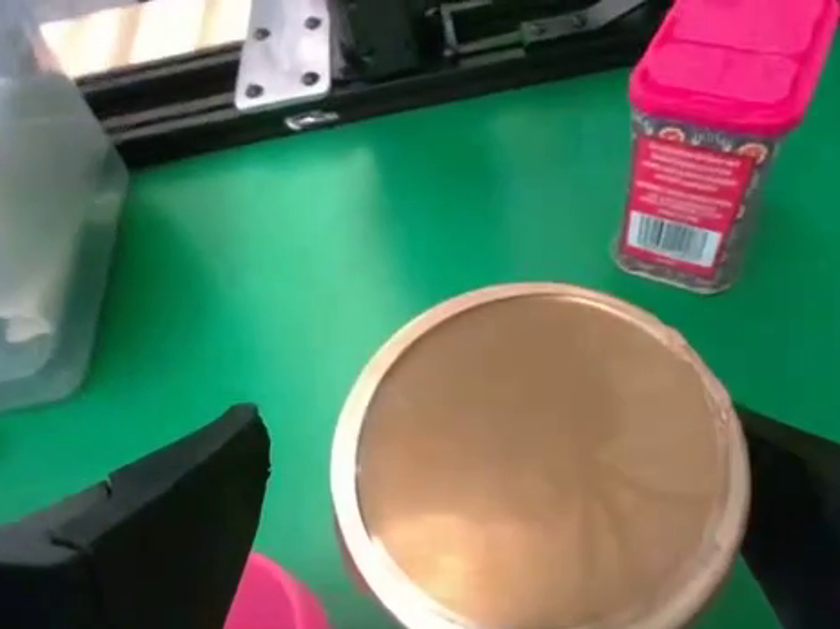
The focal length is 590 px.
The pink spice tin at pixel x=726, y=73 lies ahead of the gripper tips, along the gripper axis, by 8.2 cm.
Aligning the claw with the pink spice tin in the gripper frame takes 7.2 cm right and 6.8 cm up.
